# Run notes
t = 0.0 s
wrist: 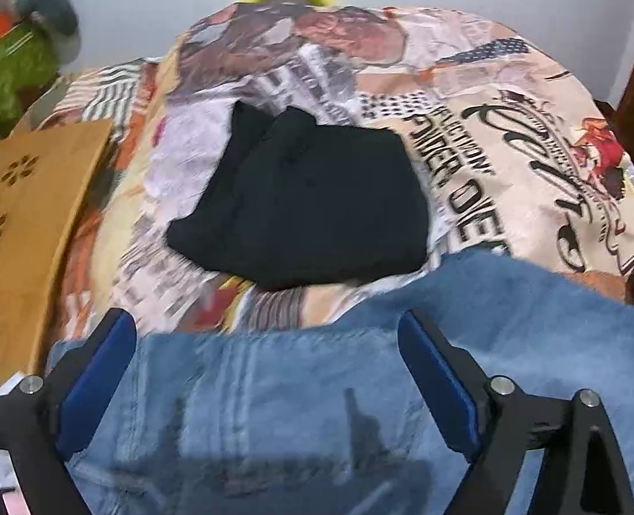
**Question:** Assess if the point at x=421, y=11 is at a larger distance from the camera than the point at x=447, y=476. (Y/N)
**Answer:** Y

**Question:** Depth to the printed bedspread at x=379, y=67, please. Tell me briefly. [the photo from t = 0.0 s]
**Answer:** Close to 0.489 m.

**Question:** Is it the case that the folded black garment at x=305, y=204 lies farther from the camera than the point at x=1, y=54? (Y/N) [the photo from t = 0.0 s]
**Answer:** N

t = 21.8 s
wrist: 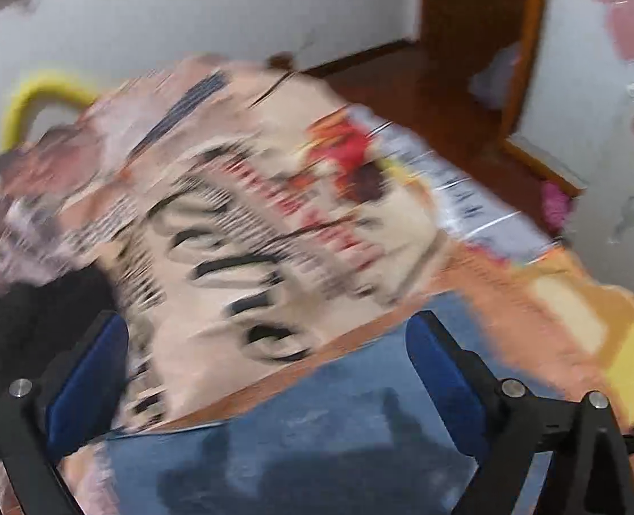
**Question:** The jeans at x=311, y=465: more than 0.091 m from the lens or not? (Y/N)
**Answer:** Y

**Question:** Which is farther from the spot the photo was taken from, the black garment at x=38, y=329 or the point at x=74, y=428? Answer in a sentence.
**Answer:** I'd go with the black garment at x=38, y=329.

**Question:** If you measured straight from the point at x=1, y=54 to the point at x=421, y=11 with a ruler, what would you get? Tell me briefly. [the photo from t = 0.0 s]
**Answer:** Around 1.249 m, point to point.

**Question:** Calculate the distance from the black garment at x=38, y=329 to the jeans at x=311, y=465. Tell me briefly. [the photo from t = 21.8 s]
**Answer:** ~0.383 m

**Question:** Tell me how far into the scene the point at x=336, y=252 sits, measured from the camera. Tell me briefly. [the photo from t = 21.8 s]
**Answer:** Somewhere near 0.343 m.

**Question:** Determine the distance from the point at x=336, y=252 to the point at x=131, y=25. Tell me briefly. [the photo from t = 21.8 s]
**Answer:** approx 1.207 m

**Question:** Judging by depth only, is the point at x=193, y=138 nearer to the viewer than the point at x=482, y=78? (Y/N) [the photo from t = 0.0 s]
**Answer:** Y

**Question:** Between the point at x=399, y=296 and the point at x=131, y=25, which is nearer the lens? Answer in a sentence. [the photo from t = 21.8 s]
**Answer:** The point at x=399, y=296 is the nearer one.

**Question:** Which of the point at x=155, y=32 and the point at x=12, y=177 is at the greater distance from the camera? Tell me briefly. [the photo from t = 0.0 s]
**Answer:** The point at x=155, y=32, I'd say.

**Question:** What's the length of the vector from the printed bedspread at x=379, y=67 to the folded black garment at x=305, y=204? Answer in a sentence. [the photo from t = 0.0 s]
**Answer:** It's about 0.289 m.

